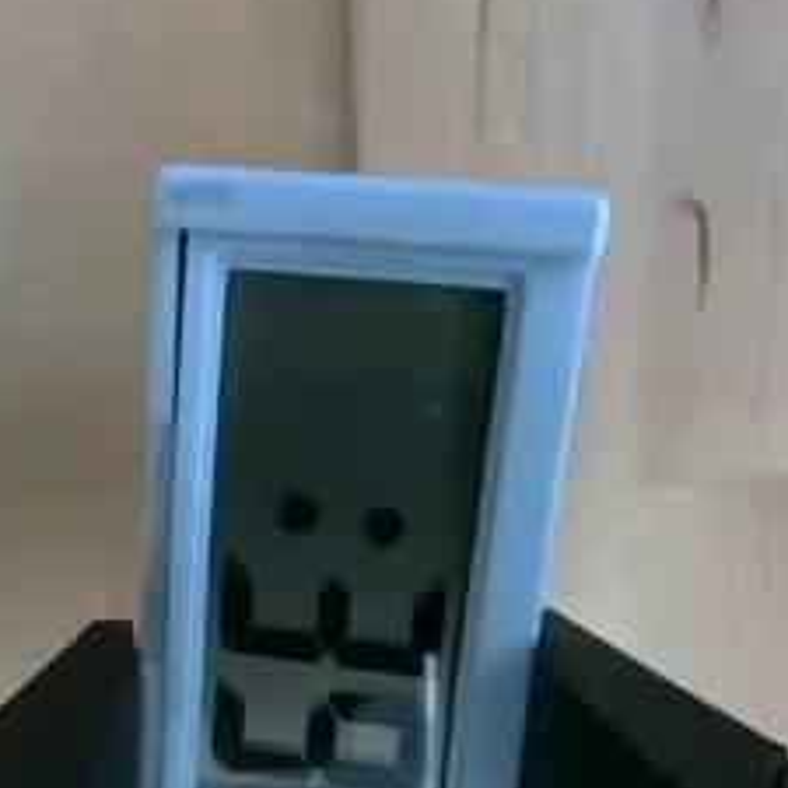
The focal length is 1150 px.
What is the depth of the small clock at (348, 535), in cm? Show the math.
Actual size ≈ 3.2 cm
Opposite edges: (150, 524), (548, 547)
Size in the image = √((548 − 150)² + (547 − 524)²) = 399 px
Depth = focal length × actual size ÷ size in the image = 1150 × 3.2 ÷ 399 = 9.2 cm
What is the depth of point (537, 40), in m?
0.121
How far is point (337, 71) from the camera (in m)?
0.120
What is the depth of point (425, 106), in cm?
12.2
